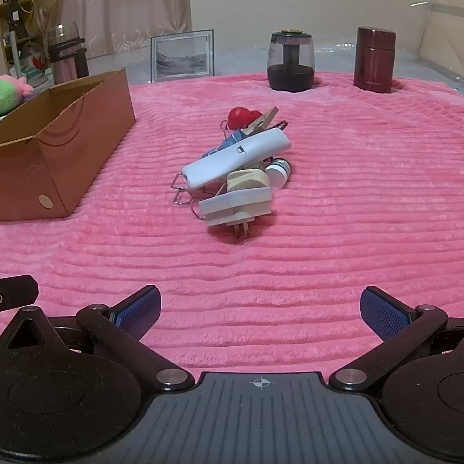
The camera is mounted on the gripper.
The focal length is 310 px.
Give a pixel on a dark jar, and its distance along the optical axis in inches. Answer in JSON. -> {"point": [289, 62], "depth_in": 27.8}
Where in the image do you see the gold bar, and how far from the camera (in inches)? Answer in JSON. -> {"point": null, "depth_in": null}
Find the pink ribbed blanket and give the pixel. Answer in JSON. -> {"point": [384, 195]}
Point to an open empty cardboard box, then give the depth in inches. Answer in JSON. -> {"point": [45, 154], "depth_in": 12.3}
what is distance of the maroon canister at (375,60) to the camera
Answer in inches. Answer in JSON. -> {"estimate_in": 27.7}
